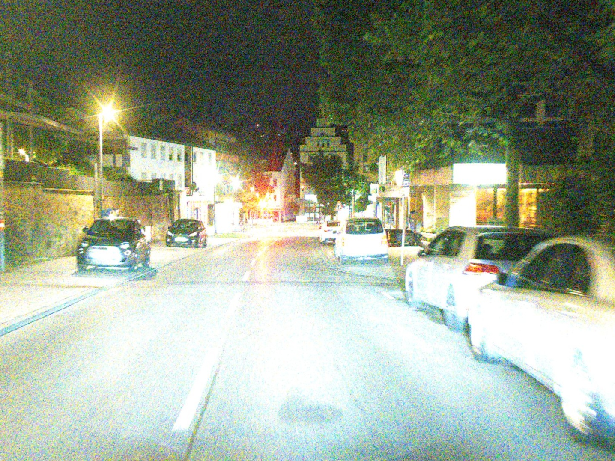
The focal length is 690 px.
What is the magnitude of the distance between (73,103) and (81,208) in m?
42.5

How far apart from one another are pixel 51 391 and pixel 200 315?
481 cm

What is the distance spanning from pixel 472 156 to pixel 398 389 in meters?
19.7

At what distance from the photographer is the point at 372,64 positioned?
2106 cm

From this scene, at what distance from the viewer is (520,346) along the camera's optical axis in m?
7.81

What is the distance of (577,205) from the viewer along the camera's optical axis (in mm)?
15540

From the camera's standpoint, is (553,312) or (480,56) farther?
(480,56)

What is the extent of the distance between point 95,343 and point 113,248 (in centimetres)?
1115

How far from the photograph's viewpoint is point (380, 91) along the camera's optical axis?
21.9m

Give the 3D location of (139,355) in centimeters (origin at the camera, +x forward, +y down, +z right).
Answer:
(783, 136, -191)

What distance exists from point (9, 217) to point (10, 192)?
0.85 m

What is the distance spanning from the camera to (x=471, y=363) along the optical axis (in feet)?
25.0

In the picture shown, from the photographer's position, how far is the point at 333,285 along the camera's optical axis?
53.0 ft

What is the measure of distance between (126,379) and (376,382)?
2.43m

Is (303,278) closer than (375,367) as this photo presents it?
No

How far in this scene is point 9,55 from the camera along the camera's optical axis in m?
28.3

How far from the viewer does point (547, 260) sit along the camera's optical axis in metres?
6.63

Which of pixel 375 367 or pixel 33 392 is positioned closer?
pixel 33 392

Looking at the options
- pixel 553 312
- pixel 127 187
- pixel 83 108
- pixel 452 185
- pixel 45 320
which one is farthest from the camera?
pixel 83 108

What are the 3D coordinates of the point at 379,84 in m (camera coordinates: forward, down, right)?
(26.21, -5.26, 2.72)

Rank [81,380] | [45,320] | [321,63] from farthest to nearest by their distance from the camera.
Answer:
1. [321,63]
2. [45,320]
3. [81,380]

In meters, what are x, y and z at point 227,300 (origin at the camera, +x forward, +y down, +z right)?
(13.16, 1.28, -1.53)

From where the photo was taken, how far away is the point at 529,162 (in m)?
24.1
